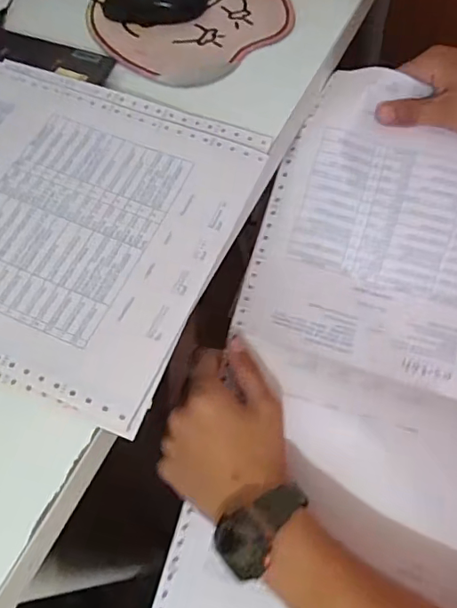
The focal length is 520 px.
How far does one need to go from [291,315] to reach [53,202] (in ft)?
0.75

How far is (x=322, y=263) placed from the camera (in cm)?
48.9

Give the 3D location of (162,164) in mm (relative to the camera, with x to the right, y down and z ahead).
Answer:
(-55, -118, 425)

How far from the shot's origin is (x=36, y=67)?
1.586 feet

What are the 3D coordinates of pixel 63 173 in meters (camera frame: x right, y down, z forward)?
(-0.137, -0.111, 0.428)

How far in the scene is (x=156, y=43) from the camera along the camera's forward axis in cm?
50.1

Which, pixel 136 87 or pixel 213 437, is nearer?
pixel 213 437

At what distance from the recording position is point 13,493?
380 millimetres

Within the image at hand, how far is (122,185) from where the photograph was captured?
16.62 inches

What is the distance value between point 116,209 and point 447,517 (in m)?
0.36

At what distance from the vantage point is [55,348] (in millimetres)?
371

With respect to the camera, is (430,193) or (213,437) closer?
(213,437)

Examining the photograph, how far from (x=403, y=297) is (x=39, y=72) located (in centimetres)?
40.6

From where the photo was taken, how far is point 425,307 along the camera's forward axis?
1.571 ft

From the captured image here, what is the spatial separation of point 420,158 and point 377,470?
0.910 feet

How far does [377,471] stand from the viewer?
0.44 meters

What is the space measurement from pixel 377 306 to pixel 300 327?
0.08 m

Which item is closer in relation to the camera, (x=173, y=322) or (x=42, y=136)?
(x=173, y=322)

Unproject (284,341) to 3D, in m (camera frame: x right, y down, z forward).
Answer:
(0.051, 0.032, 0.468)

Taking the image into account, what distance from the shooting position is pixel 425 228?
0.46 metres

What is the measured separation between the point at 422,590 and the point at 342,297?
0.24m
